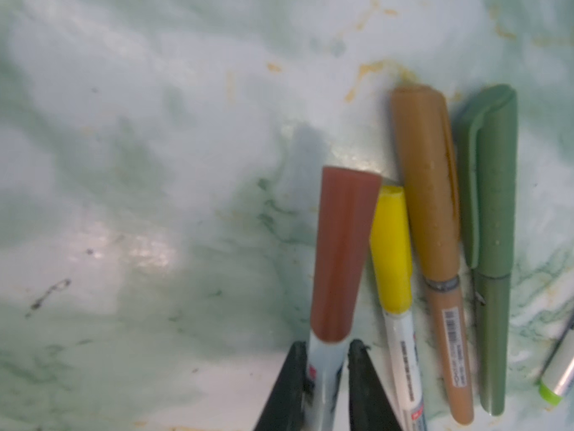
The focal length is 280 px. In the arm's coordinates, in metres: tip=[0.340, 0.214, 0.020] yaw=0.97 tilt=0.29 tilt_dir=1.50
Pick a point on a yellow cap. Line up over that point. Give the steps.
Yellow cap: at (390, 242)
Spot straight below the gripper: (322, 356)
Error right in the picture ≈ 0.020 m
Error up in the picture ≈ 0.039 m
Picture right, in the arm's axes = (cos(yaw), sin(yaw)) = (cos(0.97), sin(0.97)) = (0.565, 0.825)
Picture up, in the arm's axes = (-sin(yaw), cos(yaw)) = (-0.825, 0.565)
Move = error right × picture right + error up × picture up = 0.020 × (0.565, 0.825) + 0.039 × (-0.825, 0.565) = (-0.021, 0.039) m
New position = tip + move = (0.340, 0.214) + (-0.021, 0.039) = (0.319, 0.253) m
Length of the move = √((-0.021)² + 0.039²) = 0.044 m
Already lined up (within 0.02 m)? 0.044 ≥ 0.02, so no
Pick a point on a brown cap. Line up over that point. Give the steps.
Brown cap: at (424, 139)
Spot straight below the gripper: (322, 356)
Error right in the picture ≈ 0.026 m
Error up in the picture ≈ 0.068 m
Picture right, in the arm's axes = (cos(yaw), sin(yaw)) = (cos(0.97), sin(0.97)) = (0.565, 0.825)
Picture up, in the arm's axes = (-sin(yaw), cos(yaw)) = (-0.825, 0.565)
Move = error right × picture right + error up × picture up = 0.026 × (0.565, 0.825) + 0.068 × (-0.825, 0.565) = (-0.041, 0.060) m
New position = tip + move = (0.340, 0.214) + (-0.041, 0.060) = (0.299, 0.274) m
Length of the move = √((-0.041)² + 0.060²) = 0.073 m
Already lined up (within 0.02 m)? 0.073 ≥ 0.02, so no
